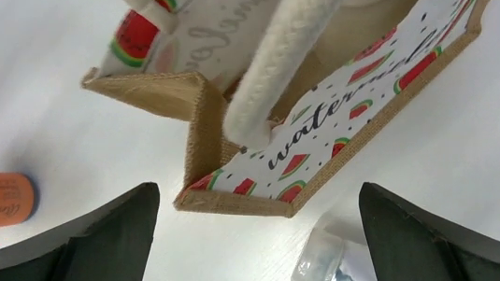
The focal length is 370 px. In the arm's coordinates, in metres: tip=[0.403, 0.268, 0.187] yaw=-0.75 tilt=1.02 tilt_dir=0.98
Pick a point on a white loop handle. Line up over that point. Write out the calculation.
White loop handle: at (161, 17)
Where the gripper would land: (310, 189)
Error right in the image ≈ -0.067 m
Error up in the image ≈ 0.099 m
Image right, in the arm's axes = (cos(yaw), sin(yaw)) = (cos(-0.75), sin(-0.75)) = (0.732, -0.682)
Image up, in the arm's axes = (-sin(yaw), cos(yaw)) = (0.682, 0.732)
Move = error right × image right + error up × image up = -0.067 × (0.732, -0.682) + 0.099 × (0.682, 0.732) = (0.018, 0.118) m
Target = tip + move = (0.403, 0.268) + (0.018, 0.118) = (0.421, 0.386) m
Length of the move = √(0.018² + 0.118²) = 0.119 m
Lined up before the move (within 0.02 m)? 0.119 ≥ 0.02, so no
